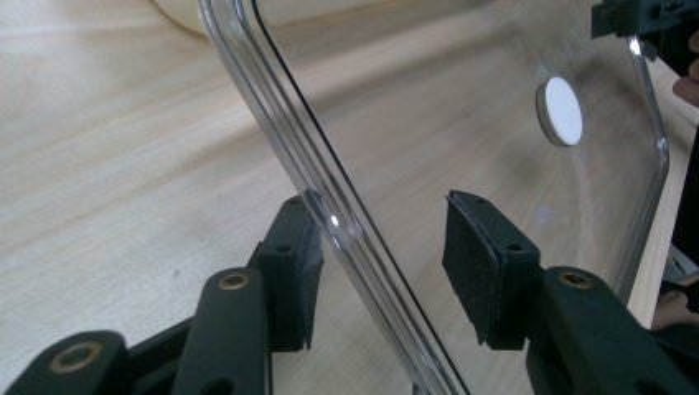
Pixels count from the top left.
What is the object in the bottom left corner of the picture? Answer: It is one of the black fingers of the gripper, with its linkage.
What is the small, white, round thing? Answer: It is a white disc that looks like a knob on the clear object.
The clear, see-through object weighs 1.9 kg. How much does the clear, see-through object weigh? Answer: 1.9 kg
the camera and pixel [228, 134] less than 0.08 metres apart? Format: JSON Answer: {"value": false}
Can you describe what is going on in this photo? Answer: A black two-fingered gripper is positioned with its fingers on either side of the edge of a clear, see-through object with a white round piece on it. Underneath is a pale wood-grain surface. Part of another dark device and someone's fingers can be seen at the right edge.
